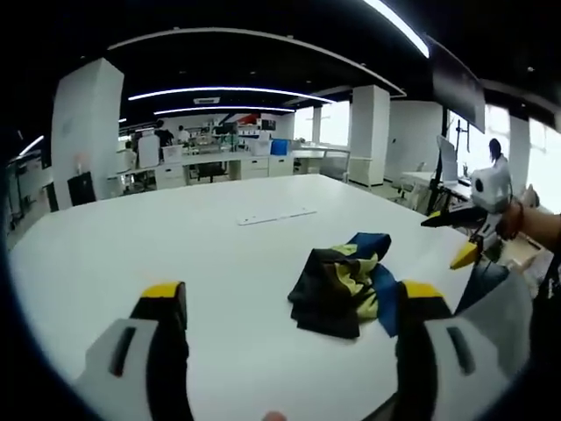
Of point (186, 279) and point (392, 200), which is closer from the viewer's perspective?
point (186, 279)

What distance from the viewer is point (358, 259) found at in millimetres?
289

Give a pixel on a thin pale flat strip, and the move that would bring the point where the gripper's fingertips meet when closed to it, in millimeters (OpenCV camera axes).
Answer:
[268,215], offset (-68, -17, 526)

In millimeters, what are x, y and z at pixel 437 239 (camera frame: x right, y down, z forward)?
(527, 120, 488)

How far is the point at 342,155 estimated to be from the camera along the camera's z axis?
2821mm

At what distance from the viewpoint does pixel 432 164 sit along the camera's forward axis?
142.20 inches

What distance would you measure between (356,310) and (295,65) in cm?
437.3

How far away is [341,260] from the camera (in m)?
0.30

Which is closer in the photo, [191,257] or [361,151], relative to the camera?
[191,257]

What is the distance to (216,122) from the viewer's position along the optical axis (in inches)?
230.28

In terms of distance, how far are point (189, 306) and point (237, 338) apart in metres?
0.11

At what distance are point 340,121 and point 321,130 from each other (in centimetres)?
90.9

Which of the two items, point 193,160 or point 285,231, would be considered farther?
point 193,160

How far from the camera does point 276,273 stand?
37.6cm

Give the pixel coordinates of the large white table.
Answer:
(131, 263)

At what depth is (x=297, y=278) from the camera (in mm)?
362

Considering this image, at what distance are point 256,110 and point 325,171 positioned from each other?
4947mm

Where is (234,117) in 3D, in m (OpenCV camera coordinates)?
(-2.047, -3.351, 6.215)

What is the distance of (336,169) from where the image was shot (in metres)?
2.83
